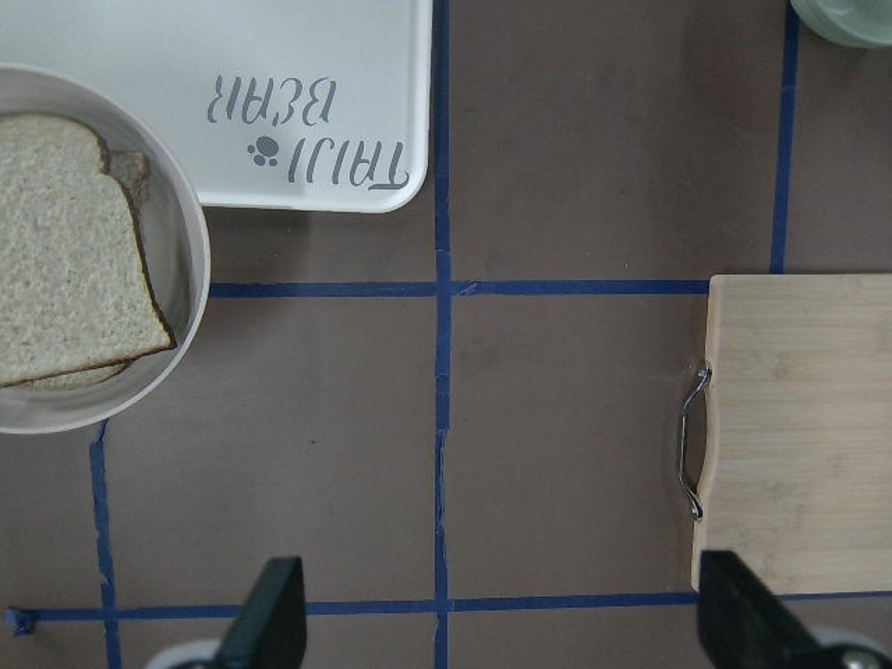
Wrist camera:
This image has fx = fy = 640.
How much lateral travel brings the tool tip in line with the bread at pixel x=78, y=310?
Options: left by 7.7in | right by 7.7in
left by 7.7in
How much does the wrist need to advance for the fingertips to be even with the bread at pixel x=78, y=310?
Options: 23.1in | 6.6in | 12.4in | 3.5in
6.6in
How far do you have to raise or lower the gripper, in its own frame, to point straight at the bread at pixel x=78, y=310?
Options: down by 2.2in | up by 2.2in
up by 2.2in
